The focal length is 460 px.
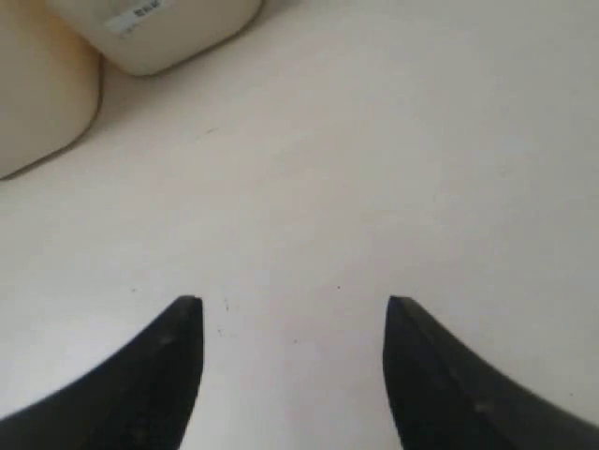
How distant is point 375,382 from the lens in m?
0.23

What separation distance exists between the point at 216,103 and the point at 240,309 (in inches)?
6.78

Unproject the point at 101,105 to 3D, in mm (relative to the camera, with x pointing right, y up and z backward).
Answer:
(-182, 93, -432)

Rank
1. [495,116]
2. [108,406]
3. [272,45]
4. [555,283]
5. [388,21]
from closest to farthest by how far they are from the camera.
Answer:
[108,406], [555,283], [495,116], [388,21], [272,45]

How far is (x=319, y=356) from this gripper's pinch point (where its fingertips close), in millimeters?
136

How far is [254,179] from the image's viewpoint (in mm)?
319

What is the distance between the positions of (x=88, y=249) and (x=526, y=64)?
0.33 m

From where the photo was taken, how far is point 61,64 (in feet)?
1.28

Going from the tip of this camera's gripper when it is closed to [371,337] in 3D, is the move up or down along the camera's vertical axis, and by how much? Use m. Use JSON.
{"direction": "down", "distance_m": 0.037}

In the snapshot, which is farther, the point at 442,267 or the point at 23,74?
the point at 23,74

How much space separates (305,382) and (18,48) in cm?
31.8

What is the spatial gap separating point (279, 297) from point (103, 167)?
0.21 metres

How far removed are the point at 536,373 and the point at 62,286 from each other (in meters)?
0.32

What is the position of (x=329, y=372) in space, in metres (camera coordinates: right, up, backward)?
(0.017, -0.087, -0.241)

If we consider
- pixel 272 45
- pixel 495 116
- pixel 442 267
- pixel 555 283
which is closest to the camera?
pixel 555 283

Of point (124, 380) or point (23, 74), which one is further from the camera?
point (23, 74)

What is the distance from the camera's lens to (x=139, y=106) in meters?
0.41

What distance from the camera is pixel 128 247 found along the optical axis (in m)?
0.34

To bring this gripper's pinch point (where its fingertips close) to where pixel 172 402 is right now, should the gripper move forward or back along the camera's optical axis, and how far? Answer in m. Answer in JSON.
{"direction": "back", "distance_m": 0.027}

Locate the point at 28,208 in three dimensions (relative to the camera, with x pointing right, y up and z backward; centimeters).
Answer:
(-23.6, -0.3, -40.9)

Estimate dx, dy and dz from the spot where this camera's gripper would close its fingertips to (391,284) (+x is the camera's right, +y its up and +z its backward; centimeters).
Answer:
(5.1, -1.1, -12.8)

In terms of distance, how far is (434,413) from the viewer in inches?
3.37

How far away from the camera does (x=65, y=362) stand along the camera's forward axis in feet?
1.04

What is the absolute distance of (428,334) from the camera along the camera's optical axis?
0.315 feet

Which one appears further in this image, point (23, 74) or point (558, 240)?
point (23, 74)

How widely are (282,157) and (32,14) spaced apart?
0.23m

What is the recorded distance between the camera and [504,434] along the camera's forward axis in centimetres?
6.3
